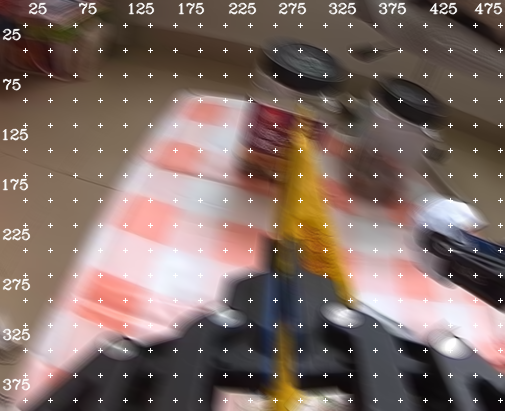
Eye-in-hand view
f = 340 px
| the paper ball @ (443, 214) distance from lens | 275 mm |
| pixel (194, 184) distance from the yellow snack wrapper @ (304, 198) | 321 mm |
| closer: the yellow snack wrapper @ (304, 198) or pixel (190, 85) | the yellow snack wrapper @ (304, 198) |
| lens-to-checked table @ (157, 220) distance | 391 mm |
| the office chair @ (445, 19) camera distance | 419 mm |
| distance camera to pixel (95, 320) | 293 mm |
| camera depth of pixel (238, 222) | 412 mm |
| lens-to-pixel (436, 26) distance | 409 mm |
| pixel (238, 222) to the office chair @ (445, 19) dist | 445 mm |
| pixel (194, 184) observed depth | 439 mm |
